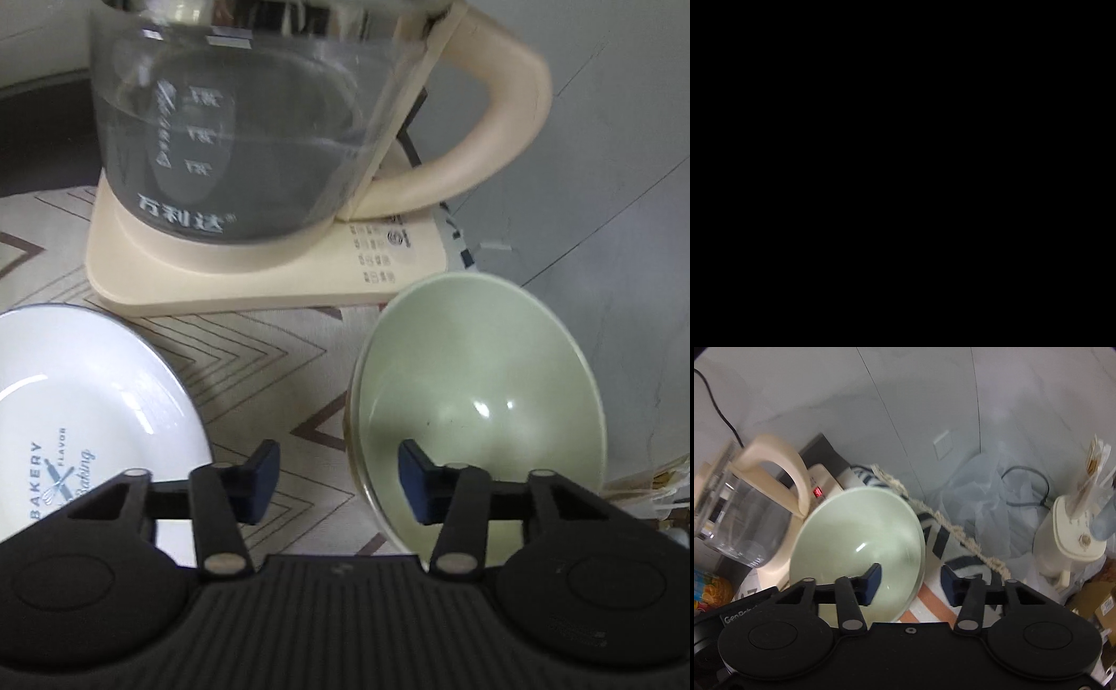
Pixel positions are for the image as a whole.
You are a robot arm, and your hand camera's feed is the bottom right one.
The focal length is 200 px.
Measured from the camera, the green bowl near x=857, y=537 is 219 millimetres away.
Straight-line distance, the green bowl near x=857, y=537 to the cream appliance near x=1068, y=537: 495 millimetres.
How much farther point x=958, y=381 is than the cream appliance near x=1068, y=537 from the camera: 122 millimetres.
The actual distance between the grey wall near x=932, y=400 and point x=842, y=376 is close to 283 millimetres.
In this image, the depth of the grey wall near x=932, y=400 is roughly 493 millimetres.
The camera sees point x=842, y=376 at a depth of 299 millimetres.
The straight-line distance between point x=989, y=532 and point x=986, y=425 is 433 millimetres.
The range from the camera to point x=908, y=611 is 192 millimetres.
